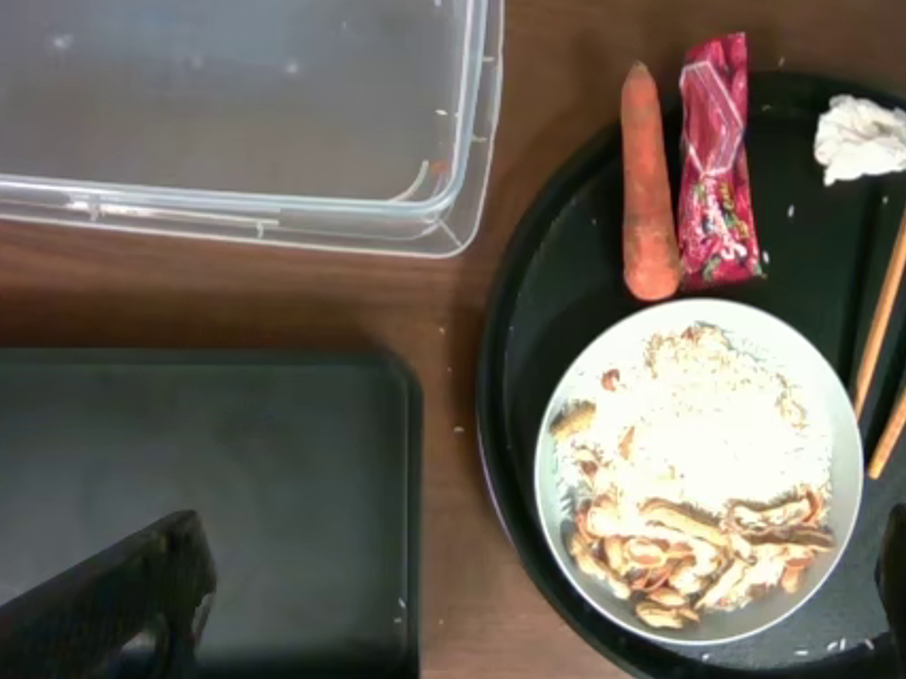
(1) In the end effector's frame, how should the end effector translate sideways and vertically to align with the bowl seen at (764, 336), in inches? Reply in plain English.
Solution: To center the bowl seen at (764, 336) on the tool axis, the gripper moves 4.8 inches to the right and 4.7 inches down.
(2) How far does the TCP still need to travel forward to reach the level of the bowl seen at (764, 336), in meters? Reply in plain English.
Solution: In the pointing direction, the distance still to close between the jaws and the bowl seen at (764, 336) is 0.276 meters.
